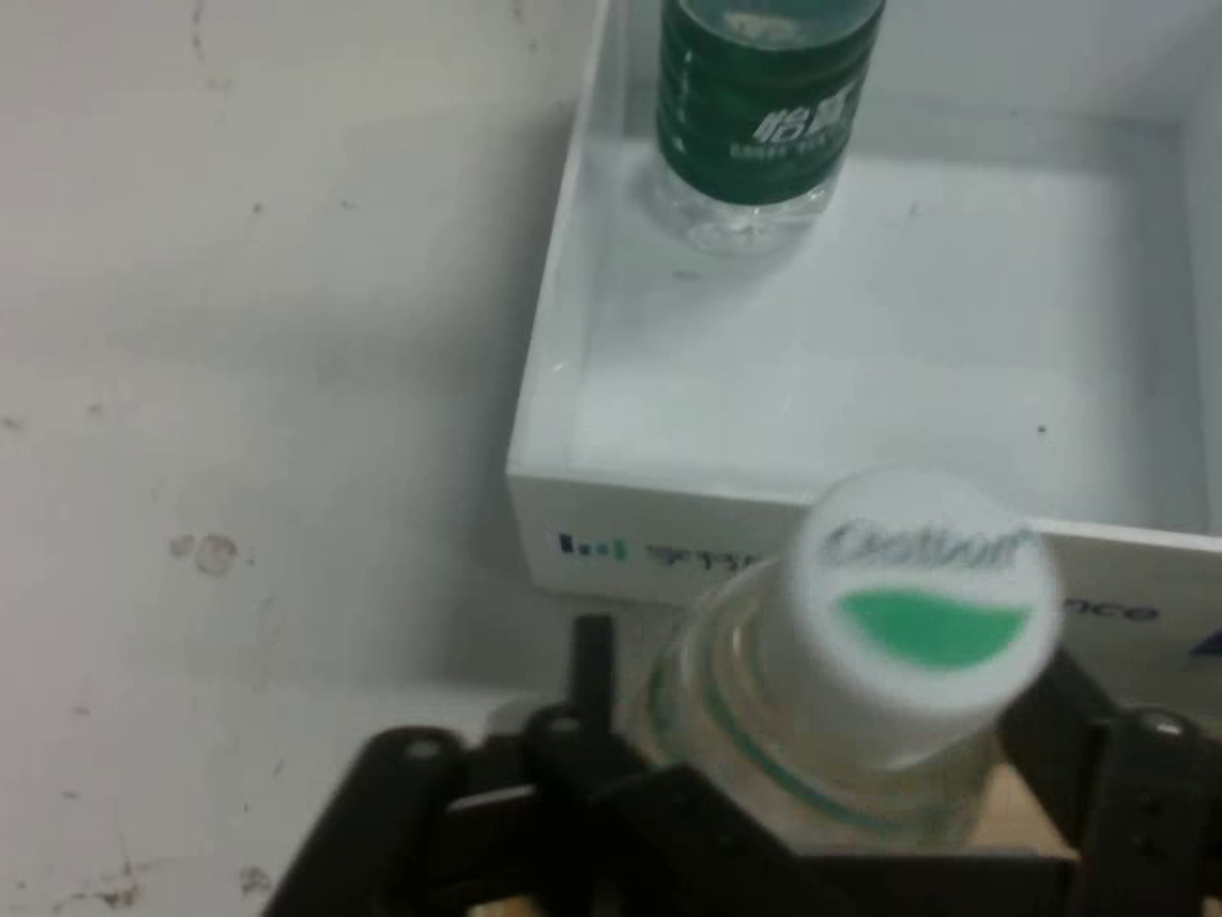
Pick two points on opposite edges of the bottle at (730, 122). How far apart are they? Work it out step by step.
Actual size ≈ 5.5 cm
Opposite edges: (657, 119), (851, 129)
Size in the image = √((851 - 657)² + (129 - 119)²) = 194 px
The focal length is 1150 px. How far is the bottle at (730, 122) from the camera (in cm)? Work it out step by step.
Distance from the camera = focal length × actual size / size in the image = 1150 × 5.5 / 194 = 32.6 cm
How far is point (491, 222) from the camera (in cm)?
38.2
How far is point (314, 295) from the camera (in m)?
0.37
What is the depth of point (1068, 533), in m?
0.26
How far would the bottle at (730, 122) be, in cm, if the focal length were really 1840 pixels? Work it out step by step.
Distance from the camera = focal length × actual size / size in the image = 1840 × 5.5 / 194 = 52.2 cm
